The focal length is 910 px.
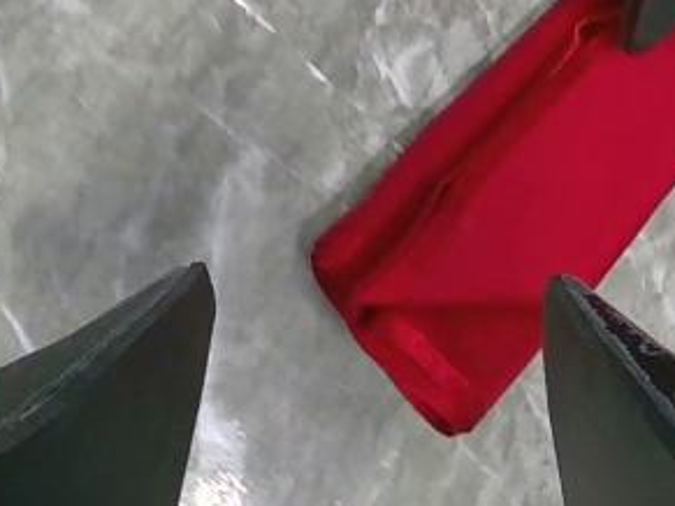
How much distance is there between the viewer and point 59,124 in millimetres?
281

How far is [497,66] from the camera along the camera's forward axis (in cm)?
32.6

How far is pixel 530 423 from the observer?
0.334m

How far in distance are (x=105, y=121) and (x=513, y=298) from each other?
5.68 inches

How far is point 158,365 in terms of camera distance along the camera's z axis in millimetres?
124

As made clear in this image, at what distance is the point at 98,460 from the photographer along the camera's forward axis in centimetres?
10.3

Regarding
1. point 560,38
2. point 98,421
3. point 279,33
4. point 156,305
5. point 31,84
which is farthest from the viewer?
point 560,38

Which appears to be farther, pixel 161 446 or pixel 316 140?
pixel 316 140

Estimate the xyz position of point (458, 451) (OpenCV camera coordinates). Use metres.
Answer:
(0.043, 0.070, 0.324)

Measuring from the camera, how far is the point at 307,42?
30.7 centimetres

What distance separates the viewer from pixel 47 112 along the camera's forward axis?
280 mm

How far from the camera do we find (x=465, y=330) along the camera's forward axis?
0.977 feet

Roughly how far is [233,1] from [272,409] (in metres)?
0.134

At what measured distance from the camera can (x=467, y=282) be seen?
29.9cm

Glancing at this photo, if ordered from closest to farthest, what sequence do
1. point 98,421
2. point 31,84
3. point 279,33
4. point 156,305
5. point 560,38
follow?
point 98,421 < point 156,305 < point 31,84 < point 279,33 < point 560,38

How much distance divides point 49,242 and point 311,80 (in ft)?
0.324

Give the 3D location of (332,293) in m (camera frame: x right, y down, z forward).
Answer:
(-0.001, 0.013, 0.297)

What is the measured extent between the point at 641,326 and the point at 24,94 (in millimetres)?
238

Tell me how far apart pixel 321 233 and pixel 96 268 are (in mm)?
73

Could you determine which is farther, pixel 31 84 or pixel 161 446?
pixel 31 84

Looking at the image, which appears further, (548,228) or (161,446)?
(548,228)

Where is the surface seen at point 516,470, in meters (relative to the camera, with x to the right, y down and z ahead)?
(0.065, 0.078, 0.331)
